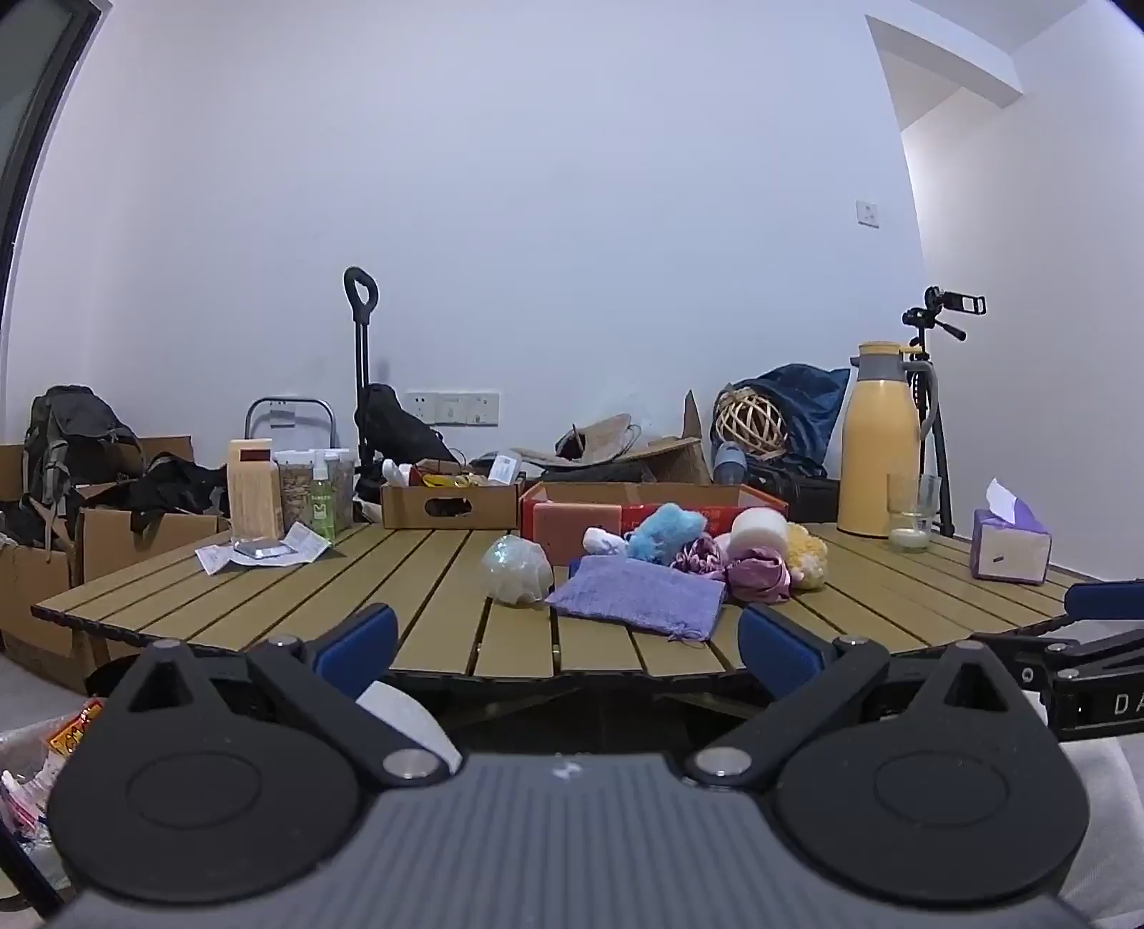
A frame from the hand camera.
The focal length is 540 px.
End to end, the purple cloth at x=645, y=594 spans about 5 in.
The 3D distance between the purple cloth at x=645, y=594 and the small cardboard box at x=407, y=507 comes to 19 in.
